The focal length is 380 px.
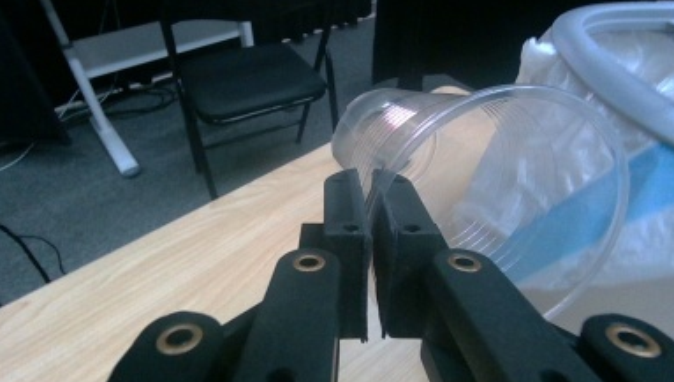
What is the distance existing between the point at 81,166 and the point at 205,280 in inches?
56.27

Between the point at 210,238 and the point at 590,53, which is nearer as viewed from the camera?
the point at 590,53

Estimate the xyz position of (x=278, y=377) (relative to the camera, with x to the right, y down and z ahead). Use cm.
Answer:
(-0.8, 2.5, 5.0)

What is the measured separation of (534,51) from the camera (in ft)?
0.724

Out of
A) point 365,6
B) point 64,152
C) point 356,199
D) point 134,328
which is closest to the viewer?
point 356,199

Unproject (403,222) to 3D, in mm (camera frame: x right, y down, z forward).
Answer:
(14, 7, 83)

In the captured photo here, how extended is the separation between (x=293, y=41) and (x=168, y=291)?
228.3 cm

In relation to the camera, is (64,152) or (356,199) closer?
(356,199)

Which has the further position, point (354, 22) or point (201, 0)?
point (354, 22)

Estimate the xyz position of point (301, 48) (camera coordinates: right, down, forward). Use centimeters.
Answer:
(-21.6, -87.2, 233.0)

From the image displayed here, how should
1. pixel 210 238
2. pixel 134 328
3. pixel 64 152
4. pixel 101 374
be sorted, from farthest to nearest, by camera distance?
pixel 64 152
pixel 210 238
pixel 134 328
pixel 101 374

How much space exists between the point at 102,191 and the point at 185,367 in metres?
1.574

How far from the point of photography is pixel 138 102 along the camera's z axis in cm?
184.4

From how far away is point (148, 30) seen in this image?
1605 mm

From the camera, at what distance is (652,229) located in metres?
0.148

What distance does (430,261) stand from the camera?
7.9cm

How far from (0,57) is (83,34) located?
0.481 metres

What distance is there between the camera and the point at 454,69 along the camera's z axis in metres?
1.651

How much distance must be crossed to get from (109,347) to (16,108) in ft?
4.614

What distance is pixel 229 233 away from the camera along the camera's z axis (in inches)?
16.90

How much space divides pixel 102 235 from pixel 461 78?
150.4 cm

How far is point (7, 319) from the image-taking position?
0.345m

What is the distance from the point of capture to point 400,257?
7.9 cm
